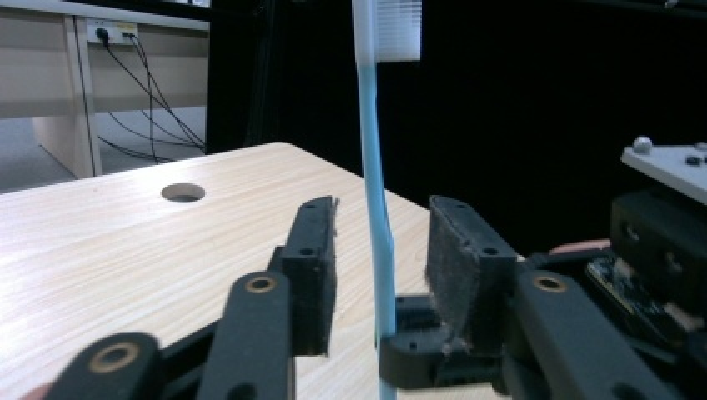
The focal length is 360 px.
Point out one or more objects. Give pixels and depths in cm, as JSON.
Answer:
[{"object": "handle", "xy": [372, 167], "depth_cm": 11.3}]

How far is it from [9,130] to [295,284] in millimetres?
2476

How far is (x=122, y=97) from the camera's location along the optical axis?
1462 millimetres

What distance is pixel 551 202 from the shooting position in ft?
3.052

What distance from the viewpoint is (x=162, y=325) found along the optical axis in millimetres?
268

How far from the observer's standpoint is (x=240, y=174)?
513 millimetres

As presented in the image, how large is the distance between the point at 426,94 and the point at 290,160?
61.5cm

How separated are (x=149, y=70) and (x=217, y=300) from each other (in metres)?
1.517

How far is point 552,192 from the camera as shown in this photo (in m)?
0.922

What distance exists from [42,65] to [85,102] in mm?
169

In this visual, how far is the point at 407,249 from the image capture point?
1.411 feet

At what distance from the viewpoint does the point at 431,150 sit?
1.097m

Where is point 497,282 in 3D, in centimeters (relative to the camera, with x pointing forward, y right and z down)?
(7.5, 3.0, 1.7)

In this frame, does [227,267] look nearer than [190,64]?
Yes

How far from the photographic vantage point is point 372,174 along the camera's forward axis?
0.113 meters

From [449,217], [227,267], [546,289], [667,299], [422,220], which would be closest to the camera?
[546,289]

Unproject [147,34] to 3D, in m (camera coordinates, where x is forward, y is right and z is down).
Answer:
(1.411, -0.810, -0.655)
